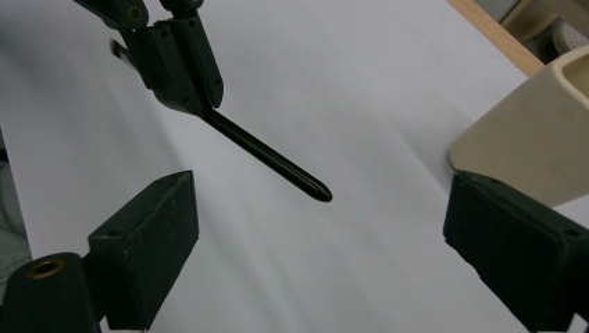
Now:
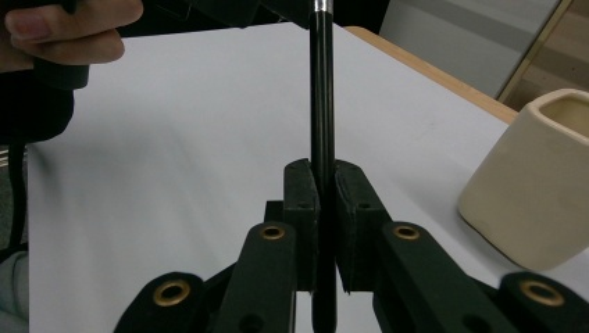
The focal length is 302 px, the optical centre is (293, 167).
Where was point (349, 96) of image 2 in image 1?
[354, 14]
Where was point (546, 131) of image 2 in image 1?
[563, 96]
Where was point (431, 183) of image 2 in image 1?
[426, 126]
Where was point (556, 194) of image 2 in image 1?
[548, 159]
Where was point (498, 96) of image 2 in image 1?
[503, 18]
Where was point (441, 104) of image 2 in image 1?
[450, 34]
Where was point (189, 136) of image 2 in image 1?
hidden
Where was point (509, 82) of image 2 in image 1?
[520, 2]
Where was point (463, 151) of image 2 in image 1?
[463, 92]
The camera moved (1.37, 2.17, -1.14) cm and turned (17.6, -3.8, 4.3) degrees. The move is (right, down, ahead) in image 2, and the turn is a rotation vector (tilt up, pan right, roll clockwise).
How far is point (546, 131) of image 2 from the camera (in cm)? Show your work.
Same point in image 1: (563, 96)
Lens distortion: small
Corrected for the turn = (563, 96) rotated by (-17.6, 3.8, -4.3) degrees = (588, 167)
Shift in x = 588 - 546 = 42 px
Pixels from centre = 588 - 293 = 295 px
Depth = (focal length · move right - pixels from centre · move ahead) / shift = (302 · 1.37 - 295 · (-1.14)) / 42 = (413.74 - (-336.3)) / 42 = 750.04 / 42 = 17.9 cm
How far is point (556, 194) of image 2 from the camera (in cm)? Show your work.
Same point in image 1: (548, 159)
Lens distortion: small
Corrected for the turn = (548, 159) rotated by (-17.6, 3.8, -4.3) degrees = (595, 234)
Shift in y = 234 - 194 = 40 px
Pixels from centre = 234 - 167 = 67 px
Depth = (focal length · move down - pixels from centre · move ahead) / shift = (302 · 2.17 - 67 · (-1.14)) / 40 = (655.34 - (-76.38)) / 40 = 731.72 / 40 = 18.3 cm
